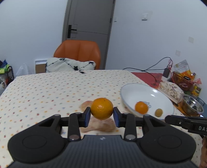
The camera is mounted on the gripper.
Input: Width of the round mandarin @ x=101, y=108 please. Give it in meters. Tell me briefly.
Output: It measures about 0.035 m.
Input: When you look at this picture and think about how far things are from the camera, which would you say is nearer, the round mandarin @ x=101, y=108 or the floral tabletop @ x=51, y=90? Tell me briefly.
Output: The round mandarin is closest.
